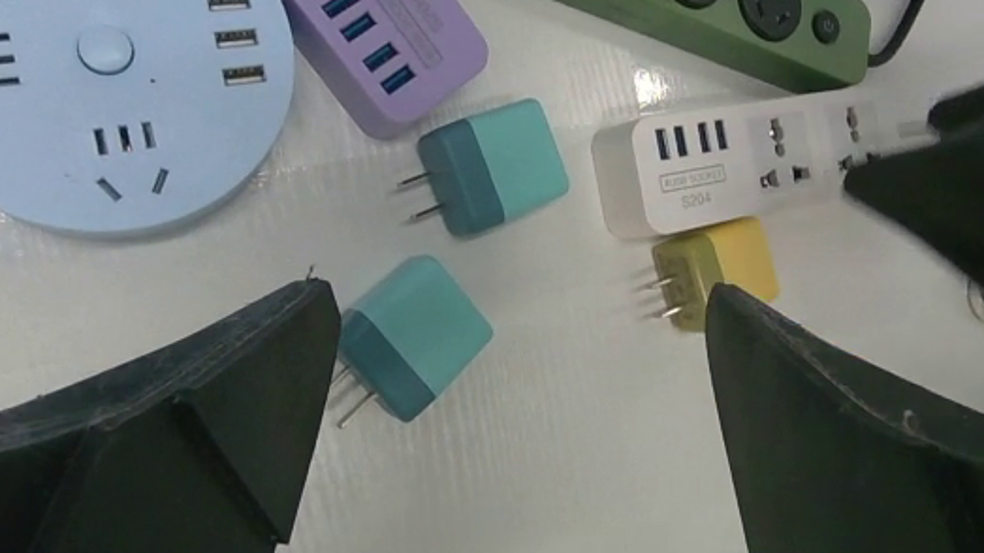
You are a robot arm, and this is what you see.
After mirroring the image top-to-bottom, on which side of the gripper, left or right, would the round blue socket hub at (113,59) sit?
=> left
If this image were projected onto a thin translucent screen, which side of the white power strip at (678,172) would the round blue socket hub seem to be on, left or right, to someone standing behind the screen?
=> right
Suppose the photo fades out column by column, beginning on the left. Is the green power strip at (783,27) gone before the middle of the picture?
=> no
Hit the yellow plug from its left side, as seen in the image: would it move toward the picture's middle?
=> no
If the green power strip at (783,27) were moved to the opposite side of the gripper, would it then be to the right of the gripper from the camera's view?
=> no
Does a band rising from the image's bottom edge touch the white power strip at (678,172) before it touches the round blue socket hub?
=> yes
